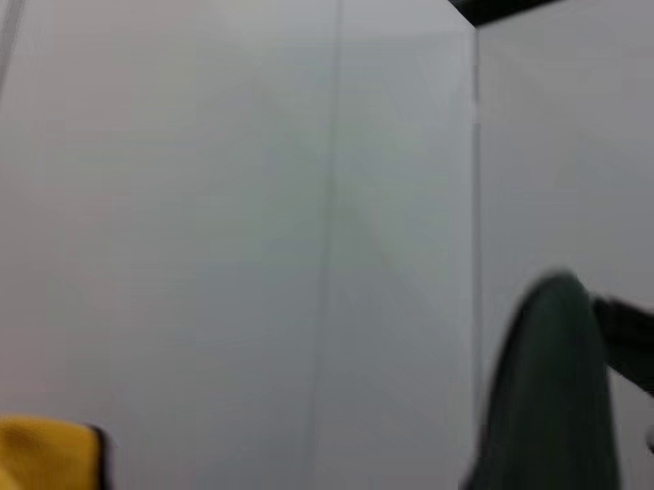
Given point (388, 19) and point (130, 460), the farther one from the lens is point (388, 19).
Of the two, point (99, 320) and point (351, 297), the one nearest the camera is point (99, 320).
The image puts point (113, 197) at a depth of 503 mm.
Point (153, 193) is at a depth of 534 mm.
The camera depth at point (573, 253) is 919 mm.
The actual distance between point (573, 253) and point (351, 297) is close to 384 mm.
